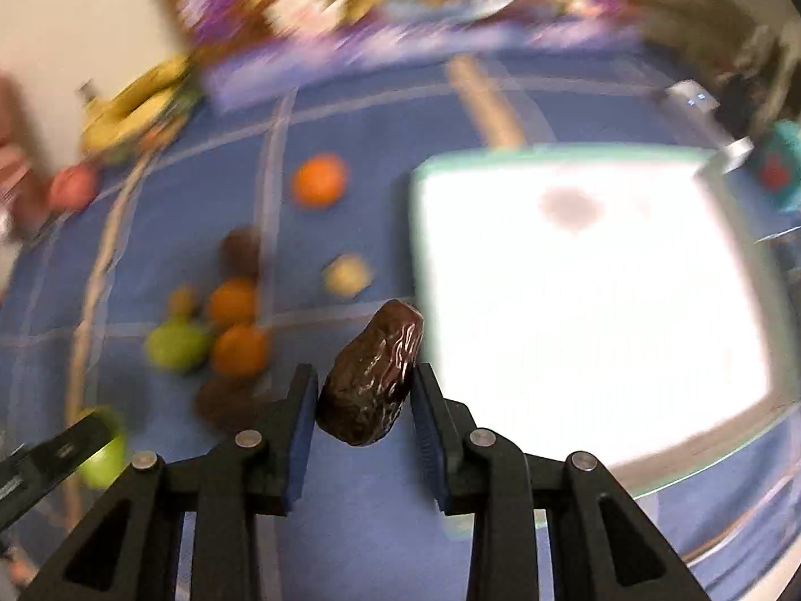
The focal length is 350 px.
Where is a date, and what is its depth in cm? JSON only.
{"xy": [370, 374], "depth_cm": 11.4}
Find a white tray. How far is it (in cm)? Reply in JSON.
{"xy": [587, 304], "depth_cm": 18.6}
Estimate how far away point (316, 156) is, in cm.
29.6
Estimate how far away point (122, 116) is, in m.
0.368
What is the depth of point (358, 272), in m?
0.220
